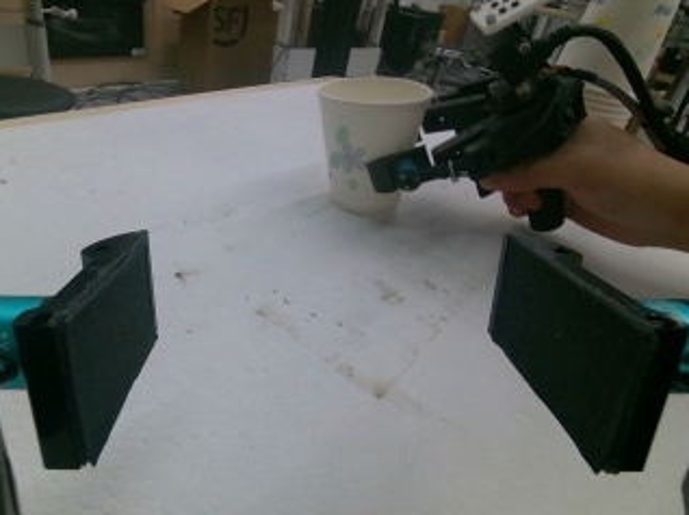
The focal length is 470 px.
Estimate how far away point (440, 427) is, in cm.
19.4
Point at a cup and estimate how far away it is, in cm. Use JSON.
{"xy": [371, 143], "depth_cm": 31.0}
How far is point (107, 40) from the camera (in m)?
2.538
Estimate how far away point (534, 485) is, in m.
0.177
